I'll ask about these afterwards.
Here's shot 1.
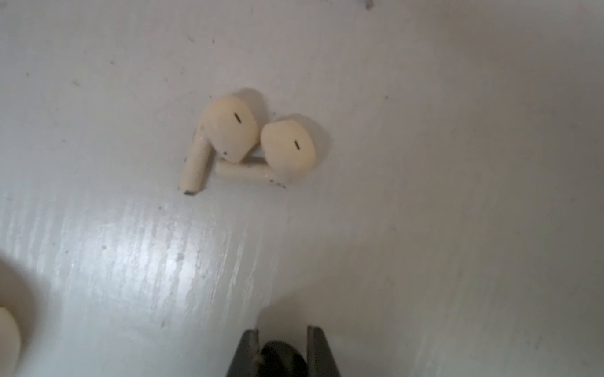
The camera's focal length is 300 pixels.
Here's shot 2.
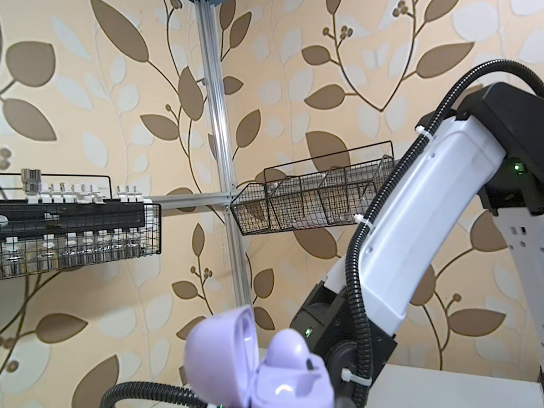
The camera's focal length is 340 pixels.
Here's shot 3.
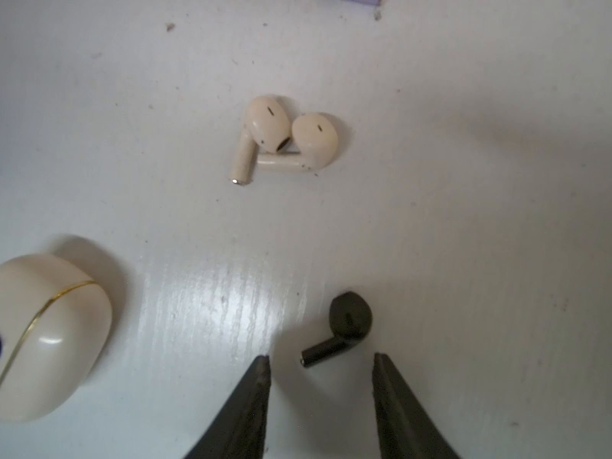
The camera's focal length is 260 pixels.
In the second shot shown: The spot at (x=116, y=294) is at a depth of 28.6 inches.
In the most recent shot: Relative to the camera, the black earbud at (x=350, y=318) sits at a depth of 3.5 inches.
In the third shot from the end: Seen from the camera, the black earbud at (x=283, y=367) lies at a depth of 3.7 inches.
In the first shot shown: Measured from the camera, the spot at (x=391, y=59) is 3.7 inches away.
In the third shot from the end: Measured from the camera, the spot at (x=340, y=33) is 3.6 inches away.
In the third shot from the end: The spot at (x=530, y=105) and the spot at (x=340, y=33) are 2.6 inches apart.
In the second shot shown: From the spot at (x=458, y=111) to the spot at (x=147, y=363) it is 30.1 inches.
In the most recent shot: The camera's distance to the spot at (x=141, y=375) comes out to 4.3 inches.
